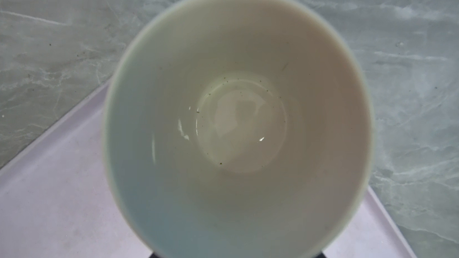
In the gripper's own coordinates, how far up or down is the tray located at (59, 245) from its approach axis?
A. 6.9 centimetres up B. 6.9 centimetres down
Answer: B
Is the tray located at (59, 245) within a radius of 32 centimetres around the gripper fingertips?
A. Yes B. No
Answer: A
